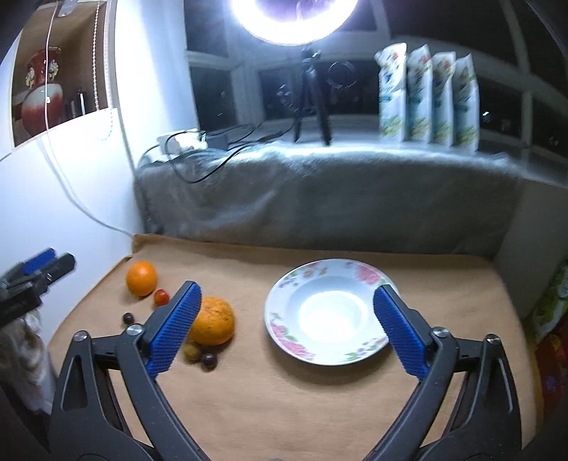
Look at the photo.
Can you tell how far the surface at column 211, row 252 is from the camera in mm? 450 mm
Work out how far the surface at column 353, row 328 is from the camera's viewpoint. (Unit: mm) 258 mm
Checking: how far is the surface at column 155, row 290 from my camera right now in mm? 369 mm
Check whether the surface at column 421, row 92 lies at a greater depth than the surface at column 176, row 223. nope
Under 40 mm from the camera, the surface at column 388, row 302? nope
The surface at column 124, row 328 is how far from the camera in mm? 278 mm
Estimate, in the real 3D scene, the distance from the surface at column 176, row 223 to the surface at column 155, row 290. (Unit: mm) 179 mm
